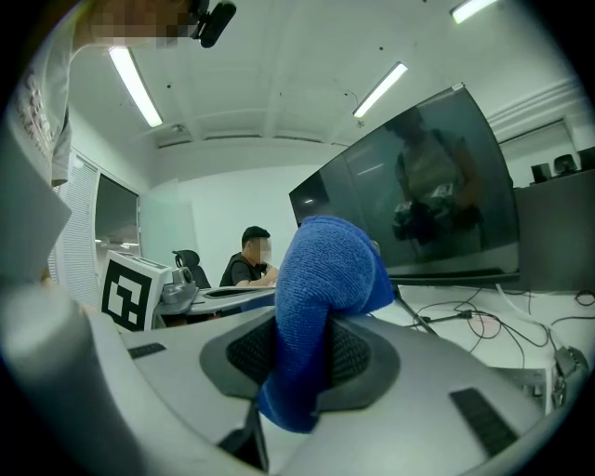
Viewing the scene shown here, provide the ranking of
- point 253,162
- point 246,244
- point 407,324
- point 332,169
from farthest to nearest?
point 253,162, point 246,244, point 332,169, point 407,324

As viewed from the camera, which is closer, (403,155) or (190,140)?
(403,155)

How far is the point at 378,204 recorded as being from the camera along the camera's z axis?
0.294 metres

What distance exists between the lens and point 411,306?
311mm

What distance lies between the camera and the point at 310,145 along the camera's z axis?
112.63 inches

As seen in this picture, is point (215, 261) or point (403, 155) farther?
point (215, 261)

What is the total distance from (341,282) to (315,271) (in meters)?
0.017

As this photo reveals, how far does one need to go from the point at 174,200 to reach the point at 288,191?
1933 millimetres

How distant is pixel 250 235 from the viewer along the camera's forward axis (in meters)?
0.975

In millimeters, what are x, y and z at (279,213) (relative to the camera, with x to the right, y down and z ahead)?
(-361, -418, 2389)

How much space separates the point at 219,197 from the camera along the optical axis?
212.3 cm

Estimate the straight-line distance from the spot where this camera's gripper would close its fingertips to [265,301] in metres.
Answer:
0.055

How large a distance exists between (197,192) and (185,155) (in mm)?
949

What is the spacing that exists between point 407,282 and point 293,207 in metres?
0.460

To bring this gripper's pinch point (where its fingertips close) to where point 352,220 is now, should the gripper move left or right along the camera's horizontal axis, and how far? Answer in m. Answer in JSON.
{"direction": "right", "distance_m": 0.147}

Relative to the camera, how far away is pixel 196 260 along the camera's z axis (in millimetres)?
1013

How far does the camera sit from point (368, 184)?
30.1 cm

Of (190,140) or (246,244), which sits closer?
(246,244)

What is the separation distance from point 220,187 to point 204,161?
68.6 cm

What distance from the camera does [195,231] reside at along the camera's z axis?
1944 millimetres

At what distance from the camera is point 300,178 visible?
260.2 centimetres

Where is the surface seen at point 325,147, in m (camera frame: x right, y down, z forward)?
(0.608, -2.147, 2.978)

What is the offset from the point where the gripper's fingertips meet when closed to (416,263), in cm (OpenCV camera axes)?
(25.6, 0.3, 14.3)

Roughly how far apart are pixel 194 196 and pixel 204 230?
621mm

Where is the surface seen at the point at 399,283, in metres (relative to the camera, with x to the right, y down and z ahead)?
(0.234, 0.108, 0.284)

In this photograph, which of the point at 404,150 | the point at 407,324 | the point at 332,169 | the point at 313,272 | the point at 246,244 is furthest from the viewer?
the point at 246,244

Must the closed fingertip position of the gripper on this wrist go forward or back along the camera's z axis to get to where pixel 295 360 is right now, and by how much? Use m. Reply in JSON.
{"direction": "back", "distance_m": 0.034}
